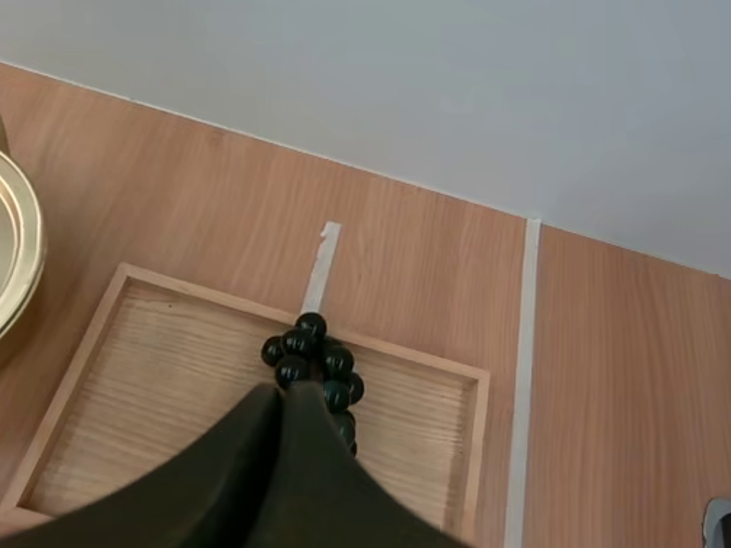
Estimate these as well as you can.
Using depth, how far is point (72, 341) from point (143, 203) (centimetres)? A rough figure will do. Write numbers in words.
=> eleven centimetres
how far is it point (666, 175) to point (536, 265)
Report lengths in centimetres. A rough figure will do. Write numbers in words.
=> twelve centimetres
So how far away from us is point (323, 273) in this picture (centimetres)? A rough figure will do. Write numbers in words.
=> forty-two centimetres
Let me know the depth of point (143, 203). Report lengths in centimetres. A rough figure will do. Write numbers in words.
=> forty-two centimetres
